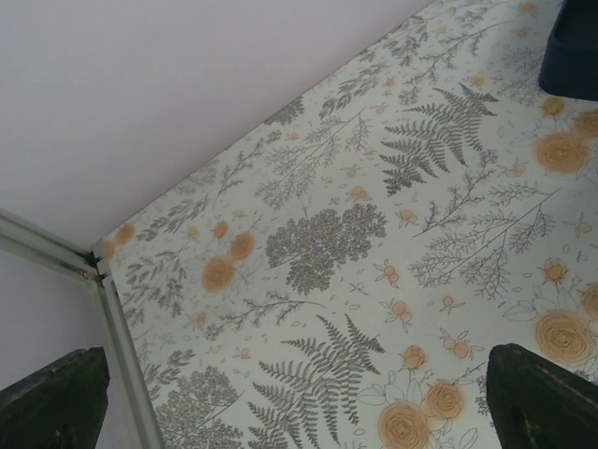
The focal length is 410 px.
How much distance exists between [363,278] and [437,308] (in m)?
0.072

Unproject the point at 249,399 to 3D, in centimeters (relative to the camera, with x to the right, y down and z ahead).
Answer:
(-4.7, 16.4, 37.7)

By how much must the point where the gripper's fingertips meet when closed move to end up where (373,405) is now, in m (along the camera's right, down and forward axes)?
(0.063, 0.118, 0.247)

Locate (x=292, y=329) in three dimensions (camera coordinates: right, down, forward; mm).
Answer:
(-6, 102, 393)

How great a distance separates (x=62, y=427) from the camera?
7.8 cm

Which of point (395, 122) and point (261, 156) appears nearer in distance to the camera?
point (395, 122)

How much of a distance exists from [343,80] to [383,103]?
6.9cm

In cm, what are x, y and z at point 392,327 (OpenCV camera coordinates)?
(8.4, 9.3, 36.5)

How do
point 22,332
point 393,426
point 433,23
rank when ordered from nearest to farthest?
point 393,426, point 22,332, point 433,23

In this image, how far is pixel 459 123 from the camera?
43.4cm

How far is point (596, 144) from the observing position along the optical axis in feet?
1.240

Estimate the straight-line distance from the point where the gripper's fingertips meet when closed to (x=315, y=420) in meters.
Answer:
0.291

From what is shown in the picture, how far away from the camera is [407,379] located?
0.343 meters

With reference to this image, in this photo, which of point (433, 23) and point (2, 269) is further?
point (433, 23)

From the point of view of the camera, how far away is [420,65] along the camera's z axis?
484 mm

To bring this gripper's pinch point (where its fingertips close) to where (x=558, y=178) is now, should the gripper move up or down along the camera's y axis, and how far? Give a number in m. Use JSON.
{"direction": "up", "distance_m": 0.077}

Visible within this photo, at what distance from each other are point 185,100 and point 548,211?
390 mm

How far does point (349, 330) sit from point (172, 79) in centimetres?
32.2

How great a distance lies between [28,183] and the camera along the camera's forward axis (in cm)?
44.2

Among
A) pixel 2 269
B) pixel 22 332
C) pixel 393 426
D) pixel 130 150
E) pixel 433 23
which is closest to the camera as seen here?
pixel 393 426

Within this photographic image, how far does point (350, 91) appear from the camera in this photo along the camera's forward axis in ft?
1.644

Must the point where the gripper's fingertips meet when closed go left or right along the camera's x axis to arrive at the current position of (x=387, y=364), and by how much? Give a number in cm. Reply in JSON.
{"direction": "right", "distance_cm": 7.7}

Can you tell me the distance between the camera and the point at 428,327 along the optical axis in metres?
0.355

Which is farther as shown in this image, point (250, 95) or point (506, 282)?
point (250, 95)

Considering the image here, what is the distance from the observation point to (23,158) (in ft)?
1.374

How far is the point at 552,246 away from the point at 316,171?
0.242 m

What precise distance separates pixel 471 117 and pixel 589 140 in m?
0.108
